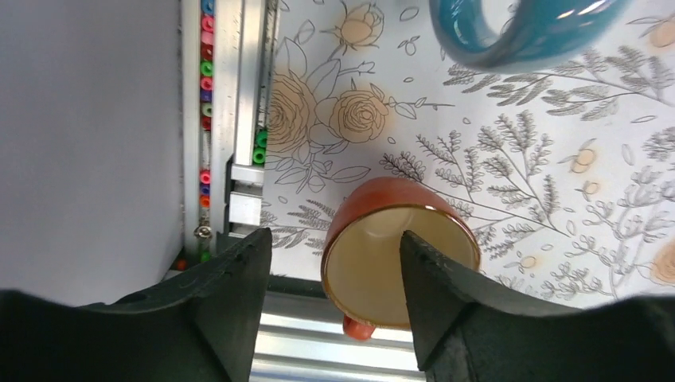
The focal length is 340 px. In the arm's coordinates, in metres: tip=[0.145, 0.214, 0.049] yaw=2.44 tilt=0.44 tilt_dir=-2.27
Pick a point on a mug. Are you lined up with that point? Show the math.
Mug: pixel (390, 207)
Going straight down, the gripper lands at: (334, 237)
Offset right in the picture ≈ 0.021 m
Offset up in the picture ≈ 0.022 m
Picture right, in the arm's axes = (cos(yaw), sin(yaw)) = (cos(2.44), sin(2.44)) = (-0.764, 0.645)
Picture up, in the arm's axes = (-sin(yaw), cos(yaw)) = (-0.645, -0.764)
Move = offset right × picture right + offset up × picture up = 0.021 × (-0.764, 0.645) + 0.022 × (-0.645, -0.764) = (-0.030, -0.003) m
Target = tip + move = (0.145, 0.214) + (-0.030, -0.003) = (0.115, 0.211) m
Distance to move = √((-0.030)² + (-0.003)²) = 0.030 m
Lined up (within 0.02 m)? 0.030 ≥ 0.02, so no
